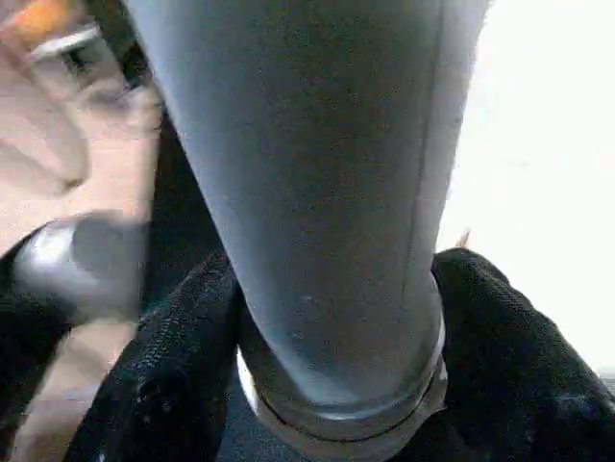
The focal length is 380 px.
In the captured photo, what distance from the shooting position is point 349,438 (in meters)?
0.095

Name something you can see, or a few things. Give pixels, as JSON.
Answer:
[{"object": "leg", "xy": [327, 193]}]
